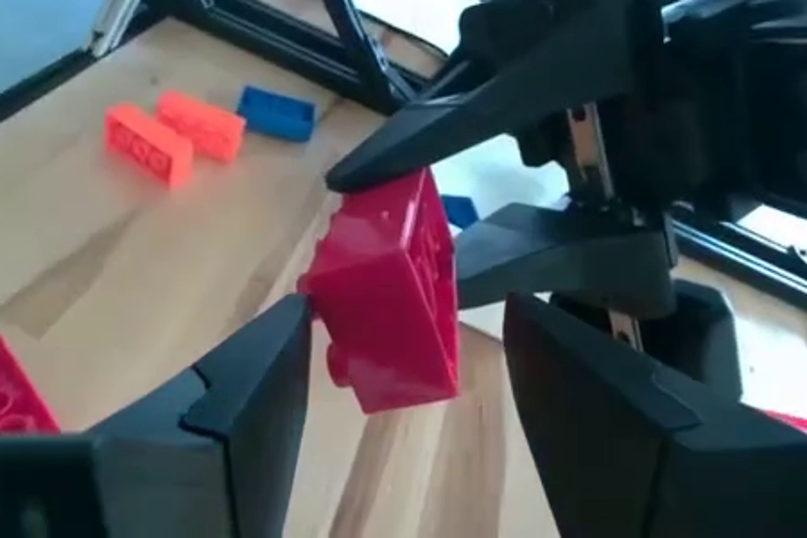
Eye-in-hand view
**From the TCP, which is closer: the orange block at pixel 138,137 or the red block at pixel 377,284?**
the red block

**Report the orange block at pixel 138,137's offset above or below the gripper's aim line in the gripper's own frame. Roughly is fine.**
down by 4 cm

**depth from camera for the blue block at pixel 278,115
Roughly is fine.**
49 cm

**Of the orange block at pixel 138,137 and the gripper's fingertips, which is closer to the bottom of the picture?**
the gripper's fingertips

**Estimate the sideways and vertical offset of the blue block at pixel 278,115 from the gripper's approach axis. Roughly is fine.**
left by 8 cm, then down by 4 cm

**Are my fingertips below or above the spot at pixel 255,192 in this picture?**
below

